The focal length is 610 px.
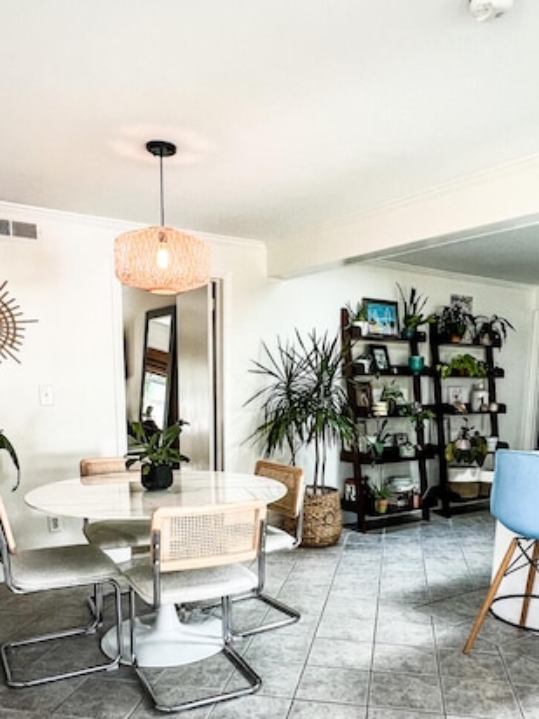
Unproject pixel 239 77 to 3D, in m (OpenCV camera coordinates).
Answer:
(-0.09, -0.89, 2.30)

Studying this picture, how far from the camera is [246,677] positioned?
7.80 ft

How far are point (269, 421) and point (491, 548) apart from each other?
1.96m

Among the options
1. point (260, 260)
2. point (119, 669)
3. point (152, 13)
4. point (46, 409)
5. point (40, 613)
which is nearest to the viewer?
point (152, 13)

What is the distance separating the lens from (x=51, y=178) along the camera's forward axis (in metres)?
3.42

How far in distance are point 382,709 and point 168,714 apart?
83 centimetres

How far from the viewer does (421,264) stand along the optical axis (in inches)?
218

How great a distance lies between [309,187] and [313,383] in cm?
183

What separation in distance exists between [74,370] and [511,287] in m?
4.54

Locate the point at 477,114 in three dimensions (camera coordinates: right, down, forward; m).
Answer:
(0.79, -0.87, 2.53)

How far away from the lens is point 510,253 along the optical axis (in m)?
5.04

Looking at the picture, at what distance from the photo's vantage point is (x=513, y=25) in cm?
196

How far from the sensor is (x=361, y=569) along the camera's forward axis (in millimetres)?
3871

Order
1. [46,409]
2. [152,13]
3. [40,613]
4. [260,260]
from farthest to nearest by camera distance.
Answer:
[260,260] > [46,409] > [40,613] > [152,13]

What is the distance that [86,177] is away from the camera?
335cm

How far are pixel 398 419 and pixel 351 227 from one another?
2.14 m

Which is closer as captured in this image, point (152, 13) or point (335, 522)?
point (152, 13)

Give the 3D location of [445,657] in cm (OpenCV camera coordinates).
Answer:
(81, 137, 256)

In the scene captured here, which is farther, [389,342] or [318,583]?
[389,342]

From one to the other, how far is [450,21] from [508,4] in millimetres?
191

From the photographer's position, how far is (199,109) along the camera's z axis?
254 centimetres

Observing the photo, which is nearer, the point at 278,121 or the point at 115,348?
the point at 278,121

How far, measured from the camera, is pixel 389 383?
5584 mm
